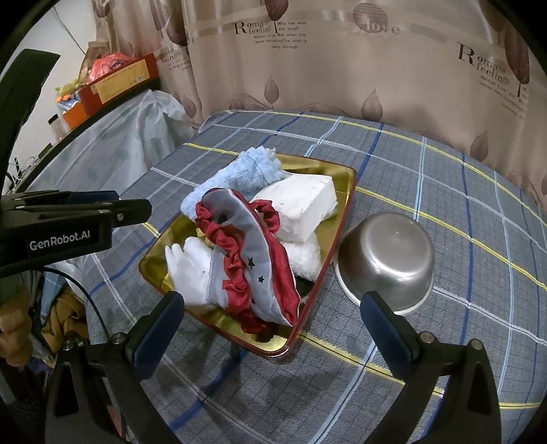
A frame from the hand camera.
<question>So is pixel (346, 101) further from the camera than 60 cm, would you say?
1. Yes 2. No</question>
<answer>2</answer>
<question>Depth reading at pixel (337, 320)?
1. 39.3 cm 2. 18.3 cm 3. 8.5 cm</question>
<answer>2</answer>
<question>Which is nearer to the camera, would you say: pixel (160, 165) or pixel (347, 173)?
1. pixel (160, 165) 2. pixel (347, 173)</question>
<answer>2</answer>
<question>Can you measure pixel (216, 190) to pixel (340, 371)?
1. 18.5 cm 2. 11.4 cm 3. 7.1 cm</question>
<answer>1</answer>
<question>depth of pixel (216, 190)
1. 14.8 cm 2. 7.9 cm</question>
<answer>1</answer>
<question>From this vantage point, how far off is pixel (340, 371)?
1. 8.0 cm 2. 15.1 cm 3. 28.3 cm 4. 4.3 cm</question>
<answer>2</answer>
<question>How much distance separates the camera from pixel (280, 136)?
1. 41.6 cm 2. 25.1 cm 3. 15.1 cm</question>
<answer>1</answer>
